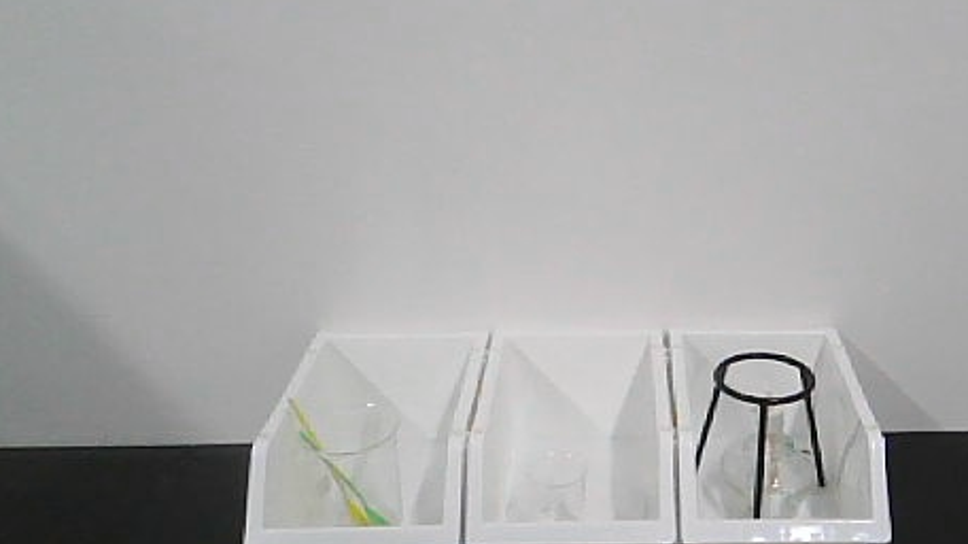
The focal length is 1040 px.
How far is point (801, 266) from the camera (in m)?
0.93
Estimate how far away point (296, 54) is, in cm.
85.0
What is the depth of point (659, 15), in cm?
84.0
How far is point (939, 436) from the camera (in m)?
1.00
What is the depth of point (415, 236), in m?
0.91
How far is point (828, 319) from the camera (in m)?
0.95
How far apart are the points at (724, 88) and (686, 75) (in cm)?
3.3
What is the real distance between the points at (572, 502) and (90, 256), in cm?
47.3
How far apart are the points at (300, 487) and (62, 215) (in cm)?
32.3
